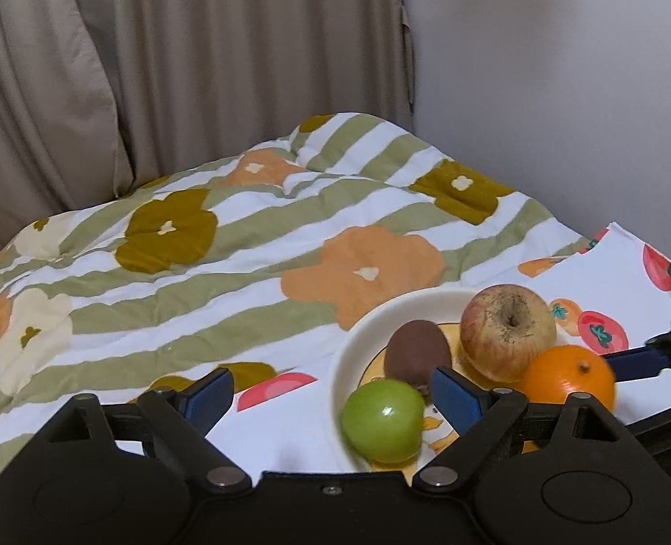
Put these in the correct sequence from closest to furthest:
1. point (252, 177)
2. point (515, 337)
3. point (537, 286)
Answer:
point (515, 337) < point (537, 286) < point (252, 177)

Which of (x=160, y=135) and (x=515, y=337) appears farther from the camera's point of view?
(x=160, y=135)

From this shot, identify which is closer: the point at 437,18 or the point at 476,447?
the point at 476,447

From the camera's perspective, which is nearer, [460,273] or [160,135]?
[460,273]

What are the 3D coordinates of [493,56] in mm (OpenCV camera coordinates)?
(461, -640, 849)

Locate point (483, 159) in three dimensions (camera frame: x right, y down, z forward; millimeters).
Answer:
(487, -376, 1082)

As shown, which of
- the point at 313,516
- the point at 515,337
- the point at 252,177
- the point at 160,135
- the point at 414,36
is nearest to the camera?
the point at 313,516

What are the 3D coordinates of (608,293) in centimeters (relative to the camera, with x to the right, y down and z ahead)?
(30.1, 1.8, 31.3)

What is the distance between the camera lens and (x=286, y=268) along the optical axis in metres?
0.652

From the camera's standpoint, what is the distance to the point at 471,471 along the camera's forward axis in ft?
0.197

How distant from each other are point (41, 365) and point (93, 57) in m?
0.741

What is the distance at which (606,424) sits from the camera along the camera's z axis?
0.229 ft

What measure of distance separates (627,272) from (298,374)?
1.295 ft

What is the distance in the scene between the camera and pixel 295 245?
686 mm

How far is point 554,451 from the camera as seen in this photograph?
6.0 cm

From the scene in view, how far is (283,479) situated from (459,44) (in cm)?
122.9

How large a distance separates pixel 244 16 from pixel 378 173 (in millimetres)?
667

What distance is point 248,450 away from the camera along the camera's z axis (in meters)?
0.229

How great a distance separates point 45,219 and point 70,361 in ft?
2.025

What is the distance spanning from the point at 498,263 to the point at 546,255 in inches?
3.90

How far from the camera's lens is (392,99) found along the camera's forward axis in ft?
4.097

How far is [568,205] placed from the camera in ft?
2.770

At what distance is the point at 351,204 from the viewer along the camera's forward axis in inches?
29.16
